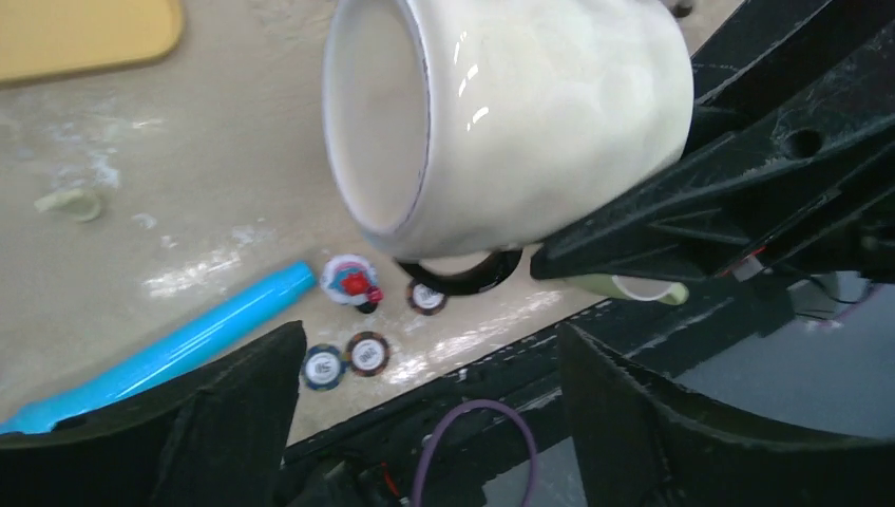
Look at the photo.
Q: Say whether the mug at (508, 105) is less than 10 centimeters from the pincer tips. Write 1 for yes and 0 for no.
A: 1
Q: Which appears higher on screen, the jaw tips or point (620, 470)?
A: the jaw tips
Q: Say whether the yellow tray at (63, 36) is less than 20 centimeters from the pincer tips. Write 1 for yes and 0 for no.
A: 0
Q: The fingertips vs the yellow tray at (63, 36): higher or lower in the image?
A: lower
